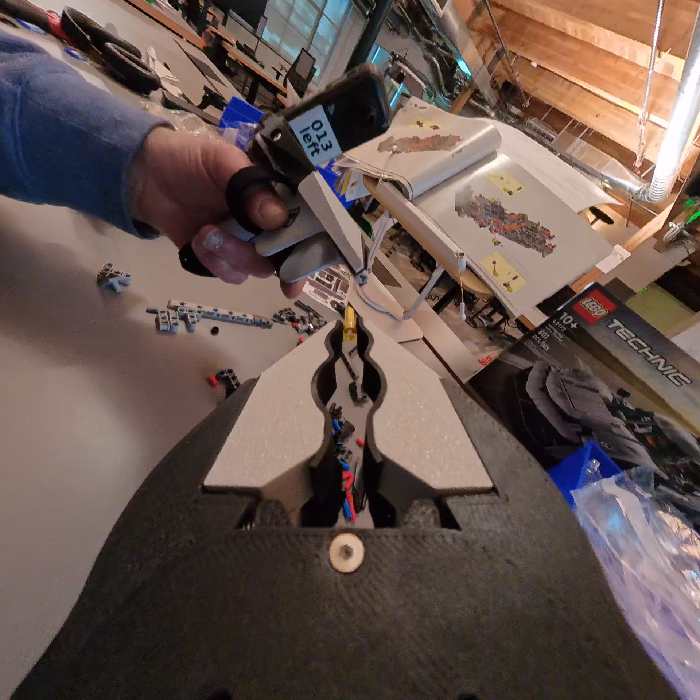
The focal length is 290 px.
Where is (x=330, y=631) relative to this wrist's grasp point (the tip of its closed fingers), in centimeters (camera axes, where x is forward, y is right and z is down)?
(-11.1, -0.3, 5.4)

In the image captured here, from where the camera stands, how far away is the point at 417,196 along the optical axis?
0.477 m

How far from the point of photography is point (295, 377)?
0.094 m

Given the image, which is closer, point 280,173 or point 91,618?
point 91,618

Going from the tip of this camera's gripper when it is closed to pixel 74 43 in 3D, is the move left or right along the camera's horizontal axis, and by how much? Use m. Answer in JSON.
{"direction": "left", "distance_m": 0.554}

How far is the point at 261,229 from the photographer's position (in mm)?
191

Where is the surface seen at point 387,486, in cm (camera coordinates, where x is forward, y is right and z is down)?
(7.2, 0.9, 3.4)

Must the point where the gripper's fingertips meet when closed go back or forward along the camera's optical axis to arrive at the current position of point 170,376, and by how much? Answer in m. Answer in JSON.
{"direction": "forward", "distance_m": 0.099}

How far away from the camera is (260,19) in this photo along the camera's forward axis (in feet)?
15.143

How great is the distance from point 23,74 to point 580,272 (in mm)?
591

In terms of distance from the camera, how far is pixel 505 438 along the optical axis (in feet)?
0.247

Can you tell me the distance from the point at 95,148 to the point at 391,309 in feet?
1.568

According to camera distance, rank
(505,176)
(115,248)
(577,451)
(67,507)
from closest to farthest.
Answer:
1. (67,507)
2. (115,248)
3. (577,451)
4. (505,176)

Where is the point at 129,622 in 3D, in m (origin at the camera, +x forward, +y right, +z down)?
(0.042, -0.031, 0.039)

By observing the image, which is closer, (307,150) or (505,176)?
(307,150)

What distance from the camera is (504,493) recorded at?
0.063m

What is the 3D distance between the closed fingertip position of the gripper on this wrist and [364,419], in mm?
221

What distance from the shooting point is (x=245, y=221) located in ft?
0.613

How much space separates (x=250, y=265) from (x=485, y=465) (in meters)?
0.206

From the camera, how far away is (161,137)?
203 millimetres

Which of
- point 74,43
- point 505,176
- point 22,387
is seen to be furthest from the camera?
point 74,43

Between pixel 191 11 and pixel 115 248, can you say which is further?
pixel 191 11

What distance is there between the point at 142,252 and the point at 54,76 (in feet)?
0.516

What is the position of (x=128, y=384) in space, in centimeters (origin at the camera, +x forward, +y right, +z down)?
(22.8, -17.2, 2.7)

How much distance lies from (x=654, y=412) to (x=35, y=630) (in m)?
0.645

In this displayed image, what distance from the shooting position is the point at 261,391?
0.089 meters

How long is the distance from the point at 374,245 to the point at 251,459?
0.567 metres
